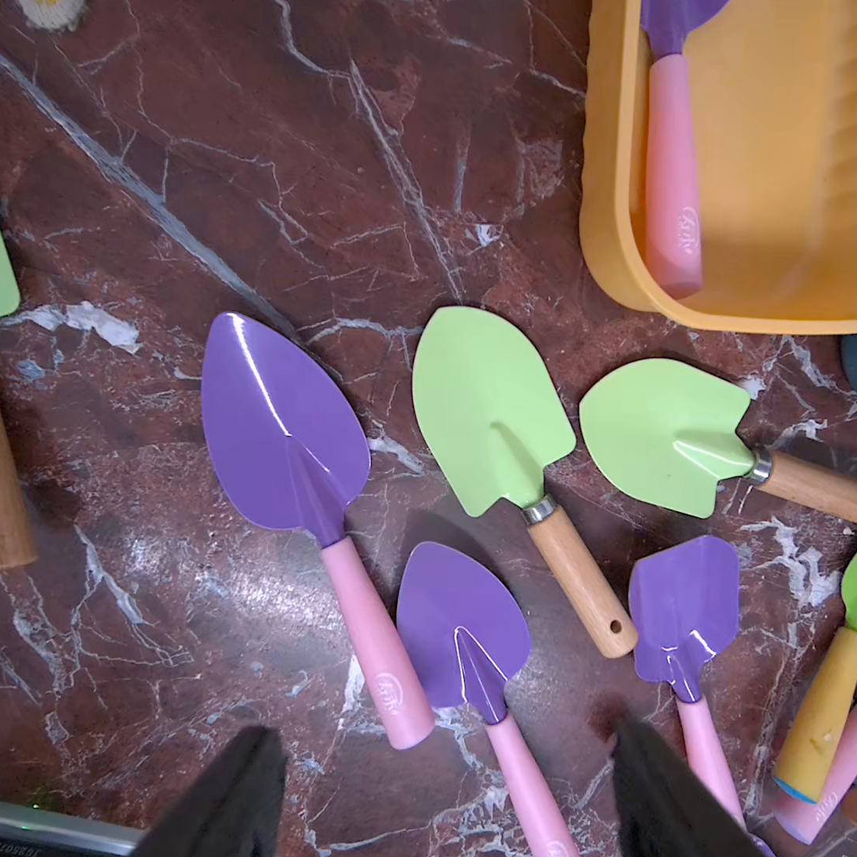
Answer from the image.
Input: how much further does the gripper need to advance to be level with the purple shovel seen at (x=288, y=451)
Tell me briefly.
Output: Close to 16.8 cm.
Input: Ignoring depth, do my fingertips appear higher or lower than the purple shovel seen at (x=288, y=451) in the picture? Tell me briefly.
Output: The fingertips are lower in the picture.
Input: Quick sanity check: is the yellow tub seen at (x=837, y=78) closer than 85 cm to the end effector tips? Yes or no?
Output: yes
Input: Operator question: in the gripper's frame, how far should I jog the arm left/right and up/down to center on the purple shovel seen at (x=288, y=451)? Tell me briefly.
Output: Shift 7.6 cm to the left and 2.7 cm down.
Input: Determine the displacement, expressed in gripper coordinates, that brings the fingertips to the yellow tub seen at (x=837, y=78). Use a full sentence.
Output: The gripper should go 20.3 cm to the right, 12.7 cm up and 26.2 cm forward.
